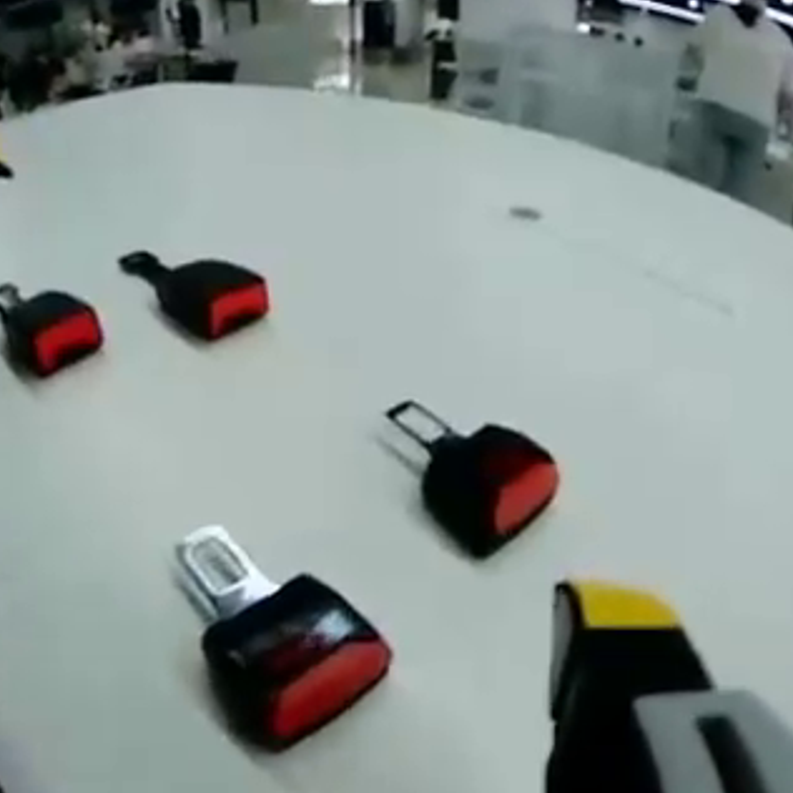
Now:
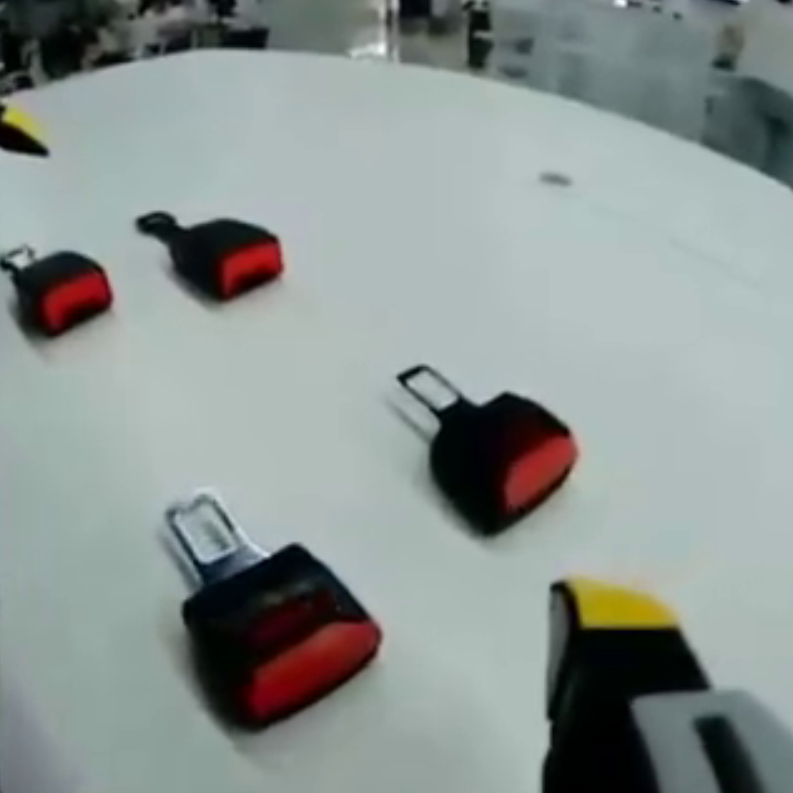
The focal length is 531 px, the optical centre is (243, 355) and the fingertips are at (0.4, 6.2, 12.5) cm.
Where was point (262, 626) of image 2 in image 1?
[278, 653]
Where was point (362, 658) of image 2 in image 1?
[375, 677]
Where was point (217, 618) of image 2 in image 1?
[234, 648]
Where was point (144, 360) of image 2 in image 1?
[136, 400]
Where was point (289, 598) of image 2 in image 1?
[302, 625]
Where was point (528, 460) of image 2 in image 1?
[514, 486]
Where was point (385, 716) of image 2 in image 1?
[396, 731]
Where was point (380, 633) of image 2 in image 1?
[390, 652]
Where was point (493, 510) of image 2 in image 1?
[483, 534]
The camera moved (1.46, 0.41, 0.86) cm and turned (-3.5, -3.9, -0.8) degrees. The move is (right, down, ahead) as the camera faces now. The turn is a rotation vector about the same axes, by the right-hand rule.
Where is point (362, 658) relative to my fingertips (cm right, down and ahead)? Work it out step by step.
In image 1: (375, 677)
Lens distortion: too large to triangulate
Depth by eye ≈ 14.0 cm
Right of the camera ≈ 3.6 cm
Down from the camera ≈ 9.3 cm
From the fingertips = (right, down, depth) − fingertips = (3.6, 9.3, 14.0) − (0.4, 6.2, 12.5) = (3.2, 3.1, 1.5) cm
Between the fingers? no
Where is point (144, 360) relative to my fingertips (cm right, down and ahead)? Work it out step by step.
In image 1: (136, 400)
Lens distortion: small
With the camera's turn undone = (136, 400) rotated by (3.5, 3.9, 0.8) degrees = (173, 366)
Parallax in x = 173 − 144 = 29 px
Pixels from centre = 173 − 243 = -70 px
Depth = (focal length × move right − pixels from centre × move ahead) ÷ parallax = (531 × 1.46 − (-70) × 0.86) ÷ 29 = (775.26 − (-60.2)) ÷ 29 = 835.46 ÷ 29 = 28.8 cm
Right of the camera = (x − centre x) × depth ÷ focal length = (144 − 243) × 28.8 ÷ 531 = -5.4 cm
Down from the camera = (y − centre y) × depth ÷ focal length = (360 − 355) × 28.8 ÷ 531 = 0.3 cm
From the fingertips = (right, down, depth) − fingertips = (-5.4, 0.3, 28.8) − (0.4, 6.2, 12.5) = (-5.8, -5.9, 16.3) cm
Between the fingers? no
